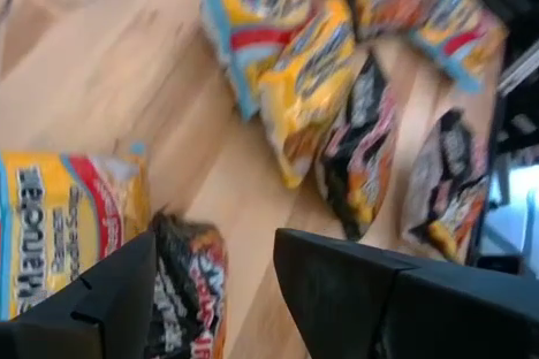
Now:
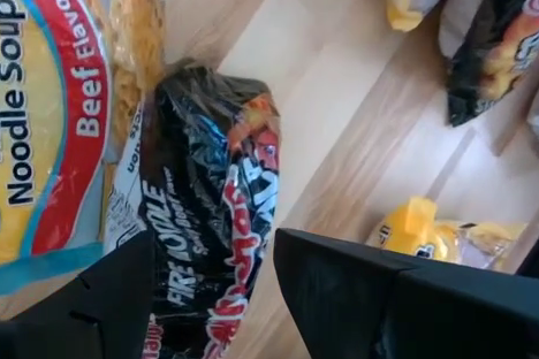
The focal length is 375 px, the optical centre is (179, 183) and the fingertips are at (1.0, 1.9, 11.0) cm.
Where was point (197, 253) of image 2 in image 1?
[181, 314]
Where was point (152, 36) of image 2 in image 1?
[144, 200]
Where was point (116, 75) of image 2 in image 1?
[126, 221]
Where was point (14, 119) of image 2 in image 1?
[72, 247]
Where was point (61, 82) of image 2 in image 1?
[97, 226]
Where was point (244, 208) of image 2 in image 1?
[203, 282]
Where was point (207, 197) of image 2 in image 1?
[184, 278]
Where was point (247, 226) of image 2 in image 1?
[206, 293]
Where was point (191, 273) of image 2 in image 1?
[179, 328]
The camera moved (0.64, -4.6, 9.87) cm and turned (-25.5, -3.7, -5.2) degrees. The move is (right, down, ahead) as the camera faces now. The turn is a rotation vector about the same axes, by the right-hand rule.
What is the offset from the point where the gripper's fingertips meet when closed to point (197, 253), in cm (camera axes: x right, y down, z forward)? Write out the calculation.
In image 1: (181, 314)
Lens distortion: small
Corrected for the turn = (181, 314) rotated by (25.5, 3.7, 5.2) degrees = (201, 143)
Disparity in y = 143 − 253 = -110 px
Pixels from centre = 143 − 183 = -40 px
Depth = (focal length × move down − pixels from centre × move ahead) ÷ disparity = (375 × (-4.6) − (-40) × 9.87) ÷ (-110) = (-1725 − (-394.8)) ÷ (-110) = -1330.2 ÷ (-110) = 12.1 cm
Right of the camera = (x − centre x) × depth ÷ focal length = (197 − 179) × 12.1 ÷ 375 = 0.6 cm
Down from the camera = (y − centre y) × depth ÷ focal length = (253 − 183) × 12.1 ÷ 375 = 2.3 cm
Offset = (right, down, depth) − fingertips = (0.6, 2.3, 12.1) − (1.0, 1.9, 11.0) = (-0.4, 0.4, 1.1) cm
Would the fingertips close on that exact spot? maybe
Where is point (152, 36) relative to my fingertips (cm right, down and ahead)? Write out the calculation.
In image 1: (144, 200)
Lens distortion: small
Corrected for the turn = (144, 200) rotated by (25.5, 3.7, 5.2) degrees = (173, 23)
Disparity in x = 173 − 152 = 21 px
Pixels from centre = 173 − 179 = -6 px
Depth = (focal length × move right − pixels from centre × move ahead) ÷ disparity = (375 × 0.64 − (-6) × 9.87) ÷ 21 = (240 − (-59.22)) ÷ 21 = 299.22 ÷ 21 = 14.2 cm
Right of the camera = (x − centre x) × depth ÷ focal length = (152 − 179) × 14.2 ÷ 375 = -1.0 cm
Down from the camera = (y − centre y) × depth ÷ focal length = (36 − 183) × 14.2 ÷ 375 = -5.6 cm
Offset = (right, down, depth) − fingertips = (-1.0, -5.6, 14.2) − (1.0, 1.9, 11.0) = (-2.0, -7.5, 3.2) cm
Would the fingertips close on that exact spot? no
